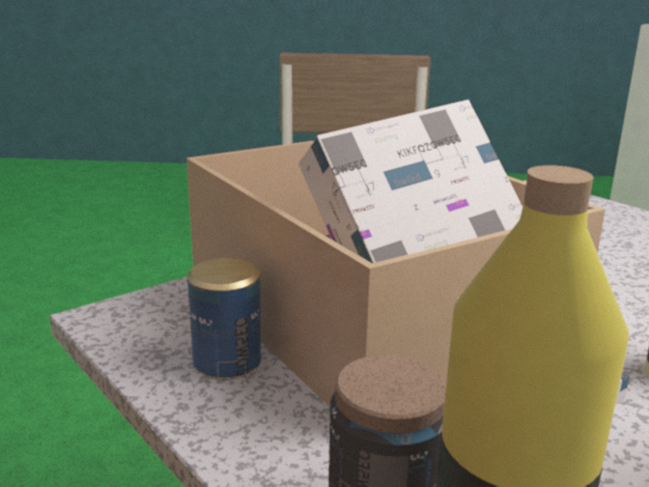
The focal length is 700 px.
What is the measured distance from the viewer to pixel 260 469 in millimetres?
599

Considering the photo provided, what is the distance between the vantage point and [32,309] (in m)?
2.321

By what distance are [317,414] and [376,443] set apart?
0.218 metres

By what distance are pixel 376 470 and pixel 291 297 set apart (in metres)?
0.269

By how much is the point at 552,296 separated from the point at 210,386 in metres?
0.461

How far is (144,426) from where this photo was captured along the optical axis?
0.666 metres

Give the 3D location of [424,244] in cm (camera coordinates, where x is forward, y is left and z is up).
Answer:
(69.3, -9.9, -0.1)

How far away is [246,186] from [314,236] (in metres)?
0.319

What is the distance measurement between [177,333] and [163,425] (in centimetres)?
17.5

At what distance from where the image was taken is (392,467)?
1.534 ft

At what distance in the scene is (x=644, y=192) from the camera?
2.389m

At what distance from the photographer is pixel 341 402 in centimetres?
47.9

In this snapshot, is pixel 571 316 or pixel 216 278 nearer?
pixel 571 316

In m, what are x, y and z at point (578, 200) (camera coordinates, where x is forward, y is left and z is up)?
(0.330, -0.119, 0.020)

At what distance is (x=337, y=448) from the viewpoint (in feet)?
1.603

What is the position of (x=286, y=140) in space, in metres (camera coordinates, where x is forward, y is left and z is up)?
(2.038, 0.112, 0.301)

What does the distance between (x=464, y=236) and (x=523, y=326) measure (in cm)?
38.6

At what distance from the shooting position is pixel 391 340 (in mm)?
621

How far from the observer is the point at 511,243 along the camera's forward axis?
0.348 m
